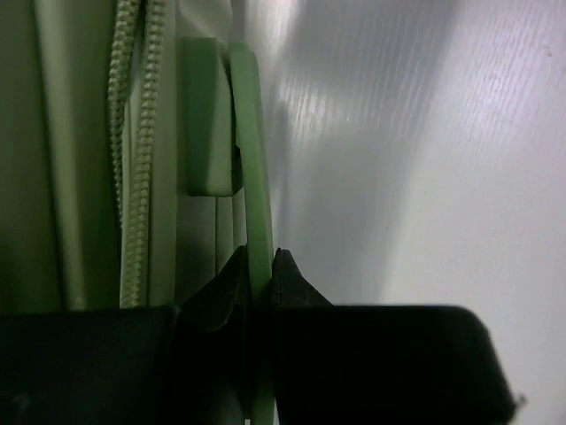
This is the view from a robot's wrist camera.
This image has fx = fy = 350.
Tell me which of point (252, 138) and point (481, 212) is more distant from the lens. point (481, 212)
Can you tell me whether point (226, 147) or point (515, 60) is closer to the camera? point (226, 147)
Please tell me the depth of point (507, 172) as seen from the camera. [centimeters] Leave out the unit. 17.8
Find the distance between point (453, 69) and the camera. [centimeters] Leave out the unit. 17.1
please estimate depth for point (355, 231)
[centimeters] Leave out the unit. 19.3
